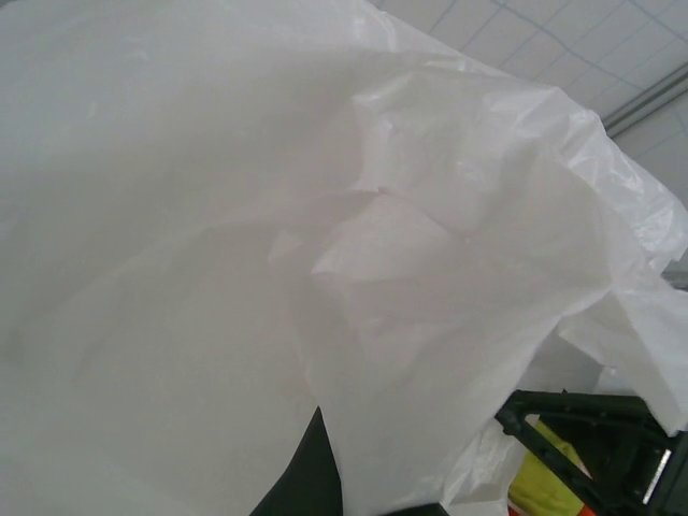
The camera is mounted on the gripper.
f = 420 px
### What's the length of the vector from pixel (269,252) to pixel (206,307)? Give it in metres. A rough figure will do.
About 0.05 m.

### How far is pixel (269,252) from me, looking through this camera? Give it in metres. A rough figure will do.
About 0.26 m.

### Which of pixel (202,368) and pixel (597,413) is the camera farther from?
Pixel (202,368).

